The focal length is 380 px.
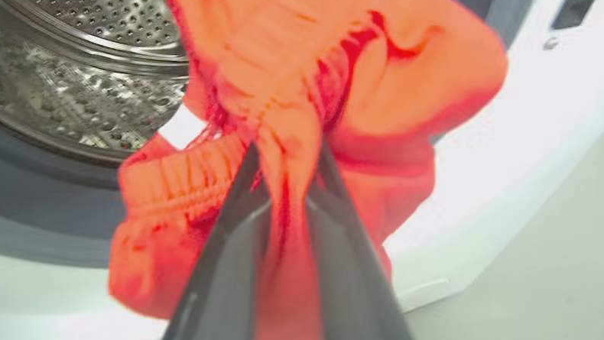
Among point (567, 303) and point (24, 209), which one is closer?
point (24, 209)

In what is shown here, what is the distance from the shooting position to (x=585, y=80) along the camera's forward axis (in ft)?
0.822

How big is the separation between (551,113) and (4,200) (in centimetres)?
35.7

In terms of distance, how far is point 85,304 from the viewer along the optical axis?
299 millimetres

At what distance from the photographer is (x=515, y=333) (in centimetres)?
58.0

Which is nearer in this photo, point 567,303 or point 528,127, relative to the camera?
point 528,127

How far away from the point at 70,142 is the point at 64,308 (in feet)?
0.411

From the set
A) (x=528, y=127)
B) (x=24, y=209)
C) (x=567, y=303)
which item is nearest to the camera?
(x=24, y=209)

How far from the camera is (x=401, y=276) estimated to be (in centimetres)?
42.7

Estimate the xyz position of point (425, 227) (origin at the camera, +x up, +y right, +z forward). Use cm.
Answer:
(-5.1, 11.1, 35.2)

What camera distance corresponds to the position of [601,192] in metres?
0.735

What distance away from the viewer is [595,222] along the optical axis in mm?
693

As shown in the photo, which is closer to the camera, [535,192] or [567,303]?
[535,192]

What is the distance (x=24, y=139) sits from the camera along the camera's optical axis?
0.788 ft

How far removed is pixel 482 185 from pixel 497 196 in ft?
0.077

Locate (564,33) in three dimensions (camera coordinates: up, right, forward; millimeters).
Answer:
(84, 163, 224)

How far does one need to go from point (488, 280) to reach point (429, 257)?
0.289 metres

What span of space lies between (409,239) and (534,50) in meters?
0.199

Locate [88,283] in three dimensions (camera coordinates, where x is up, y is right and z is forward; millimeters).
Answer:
(-84, -160, 290)

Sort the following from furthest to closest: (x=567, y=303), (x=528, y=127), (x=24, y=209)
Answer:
1. (x=567, y=303)
2. (x=528, y=127)
3. (x=24, y=209)

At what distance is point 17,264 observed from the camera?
0.814 feet

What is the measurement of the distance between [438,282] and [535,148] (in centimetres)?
25.4

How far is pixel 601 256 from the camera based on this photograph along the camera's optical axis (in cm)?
65.6
